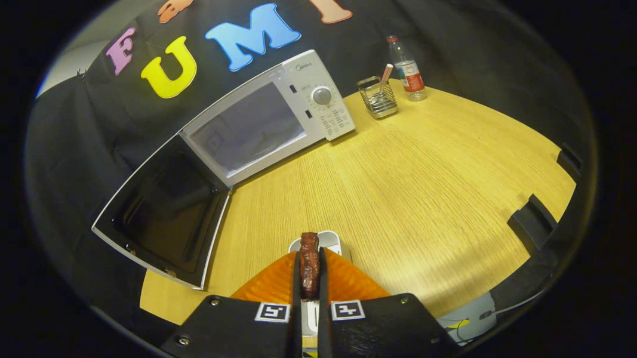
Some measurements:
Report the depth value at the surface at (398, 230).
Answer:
8.8 inches
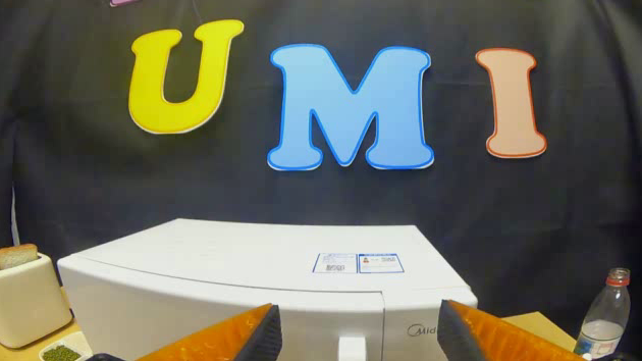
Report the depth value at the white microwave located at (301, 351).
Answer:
8.5 inches
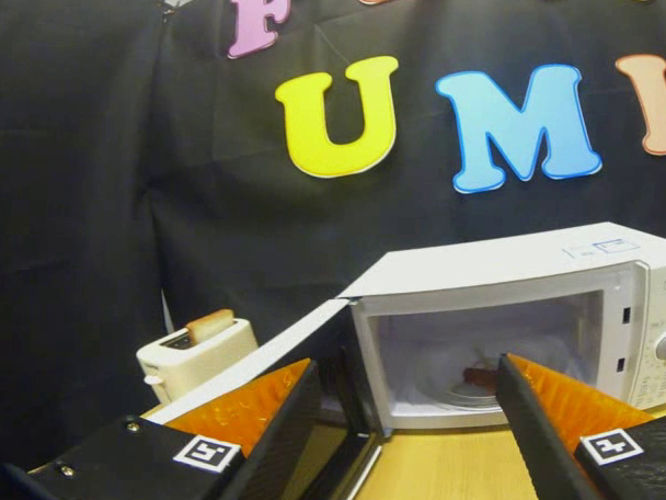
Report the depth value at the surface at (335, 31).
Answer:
29.6 inches
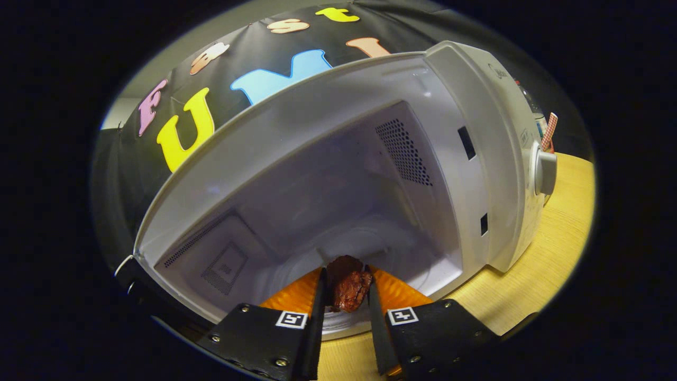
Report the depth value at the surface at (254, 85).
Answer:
14.8 inches
